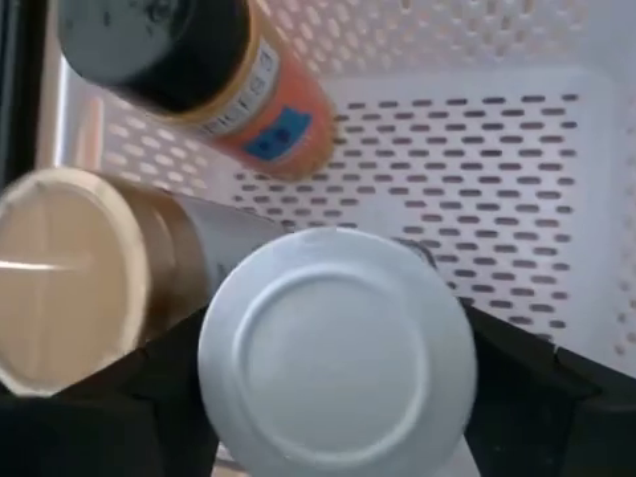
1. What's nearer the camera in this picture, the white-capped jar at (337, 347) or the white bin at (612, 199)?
The white-capped jar.
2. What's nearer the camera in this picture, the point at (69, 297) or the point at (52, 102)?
The point at (69, 297).
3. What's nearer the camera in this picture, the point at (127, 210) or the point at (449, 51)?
The point at (127, 210).
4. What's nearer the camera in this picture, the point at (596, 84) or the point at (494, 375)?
The point at (494, 375).
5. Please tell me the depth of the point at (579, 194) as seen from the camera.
0.168 m.
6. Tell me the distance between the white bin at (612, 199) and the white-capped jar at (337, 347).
0.146 m.
